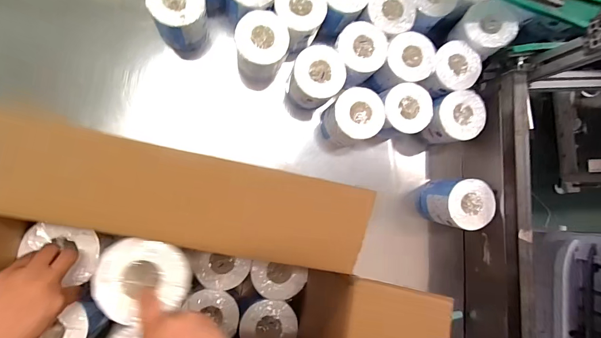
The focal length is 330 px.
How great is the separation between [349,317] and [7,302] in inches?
13.66

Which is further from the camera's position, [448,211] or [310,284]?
[448,211]

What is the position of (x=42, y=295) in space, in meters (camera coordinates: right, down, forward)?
(-0.269, 0.132, 0.335)

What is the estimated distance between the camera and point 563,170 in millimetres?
1770

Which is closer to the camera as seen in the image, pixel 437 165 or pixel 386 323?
pixel 386 323

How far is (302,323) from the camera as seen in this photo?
0.560 meters

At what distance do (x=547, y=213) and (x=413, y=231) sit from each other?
1.421 meters

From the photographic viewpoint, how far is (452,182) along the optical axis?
2.187 feet

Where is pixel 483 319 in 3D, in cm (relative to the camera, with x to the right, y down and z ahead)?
(38.0, 31.3, 71.0)

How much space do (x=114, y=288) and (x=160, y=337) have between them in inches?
3.48

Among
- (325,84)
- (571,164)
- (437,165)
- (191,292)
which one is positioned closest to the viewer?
(191,292)

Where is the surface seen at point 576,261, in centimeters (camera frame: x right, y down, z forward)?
(71.7, 23.9, 89.4)

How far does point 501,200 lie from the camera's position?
26.12 inches

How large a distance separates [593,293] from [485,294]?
1.236 feet

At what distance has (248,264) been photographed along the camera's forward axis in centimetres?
56.8

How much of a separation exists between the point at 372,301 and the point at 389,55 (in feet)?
1.514

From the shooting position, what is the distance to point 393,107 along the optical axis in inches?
25.06

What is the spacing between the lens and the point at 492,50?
675 mm

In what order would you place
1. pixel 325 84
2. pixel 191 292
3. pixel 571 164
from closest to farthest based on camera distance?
pixel 191 292
pixel 325 84
pixel 571 164

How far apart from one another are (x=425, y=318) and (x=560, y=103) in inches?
75.47

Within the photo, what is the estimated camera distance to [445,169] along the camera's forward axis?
810mm

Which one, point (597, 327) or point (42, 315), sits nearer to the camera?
point (42, 315)

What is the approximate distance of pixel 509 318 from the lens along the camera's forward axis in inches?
24.96
